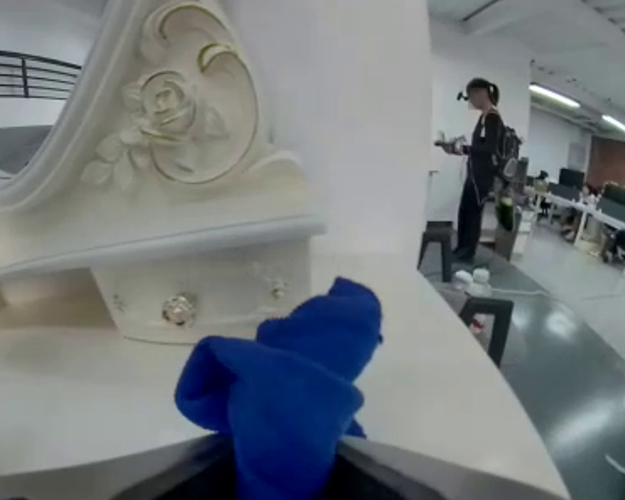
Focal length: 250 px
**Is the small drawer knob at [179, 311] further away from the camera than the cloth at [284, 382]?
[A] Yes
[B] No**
A

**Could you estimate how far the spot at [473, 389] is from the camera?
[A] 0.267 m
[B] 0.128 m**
B

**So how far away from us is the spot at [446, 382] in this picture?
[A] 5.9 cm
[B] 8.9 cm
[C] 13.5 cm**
C

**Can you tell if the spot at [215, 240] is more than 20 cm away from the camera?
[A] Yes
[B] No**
B

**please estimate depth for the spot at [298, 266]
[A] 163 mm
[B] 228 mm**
A

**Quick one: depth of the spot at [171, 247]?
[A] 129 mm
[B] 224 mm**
A

